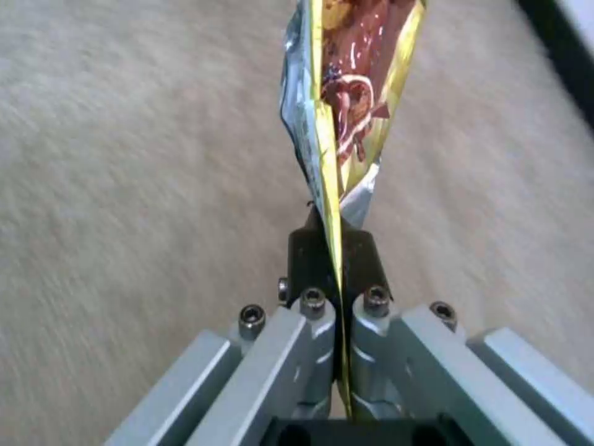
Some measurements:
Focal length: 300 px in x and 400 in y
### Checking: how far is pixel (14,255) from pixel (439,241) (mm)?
Just about 356 millimetres.

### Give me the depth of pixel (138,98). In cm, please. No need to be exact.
About 26 centimetres from the camera.

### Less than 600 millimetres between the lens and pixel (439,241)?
Yes

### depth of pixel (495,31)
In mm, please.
About 479 millimetres.

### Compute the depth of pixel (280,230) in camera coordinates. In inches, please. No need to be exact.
10 inches.

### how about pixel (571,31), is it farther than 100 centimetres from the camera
No

